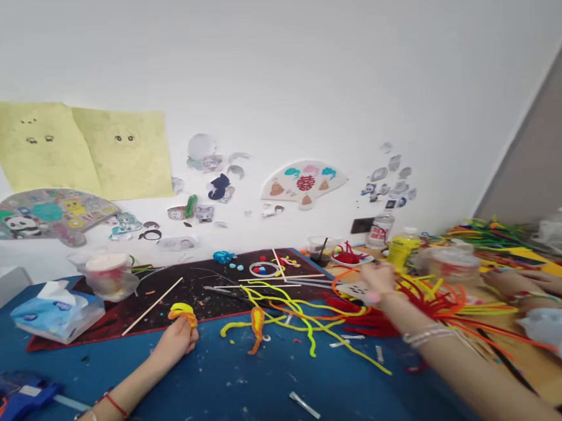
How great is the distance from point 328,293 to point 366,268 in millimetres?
139

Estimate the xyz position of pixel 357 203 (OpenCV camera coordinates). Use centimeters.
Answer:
(27.9, -3.4, 94.9)

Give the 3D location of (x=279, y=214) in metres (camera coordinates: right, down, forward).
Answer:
(-0.012, 0.018, 0.776)

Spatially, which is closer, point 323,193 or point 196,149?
point 196,149

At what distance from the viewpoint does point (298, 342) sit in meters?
0.383

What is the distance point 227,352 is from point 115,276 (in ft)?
1.031

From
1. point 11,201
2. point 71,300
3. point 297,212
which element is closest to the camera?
point 71,300

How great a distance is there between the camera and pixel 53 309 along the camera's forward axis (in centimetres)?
27.0

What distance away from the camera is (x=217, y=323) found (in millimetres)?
390

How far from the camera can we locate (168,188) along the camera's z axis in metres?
0.550

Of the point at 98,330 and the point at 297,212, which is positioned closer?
the point at 98,330

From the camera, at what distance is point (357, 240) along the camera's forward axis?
1018 mm

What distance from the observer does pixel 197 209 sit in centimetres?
61.2

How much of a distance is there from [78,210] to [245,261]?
1.780ft

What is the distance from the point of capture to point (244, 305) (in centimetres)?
45.6

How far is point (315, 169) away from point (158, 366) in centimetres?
78.0

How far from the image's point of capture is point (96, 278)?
0.354 meters

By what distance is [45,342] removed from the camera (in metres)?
0.252

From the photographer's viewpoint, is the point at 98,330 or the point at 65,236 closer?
the point at 98,330

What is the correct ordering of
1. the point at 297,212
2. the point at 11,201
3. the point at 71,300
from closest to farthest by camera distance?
the point at 71,300 < the point at 11,201 < the point at 297,212

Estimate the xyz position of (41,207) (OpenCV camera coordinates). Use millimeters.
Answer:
(-635, -20, 391)

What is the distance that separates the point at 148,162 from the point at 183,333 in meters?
0.541

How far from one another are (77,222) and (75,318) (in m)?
0.351
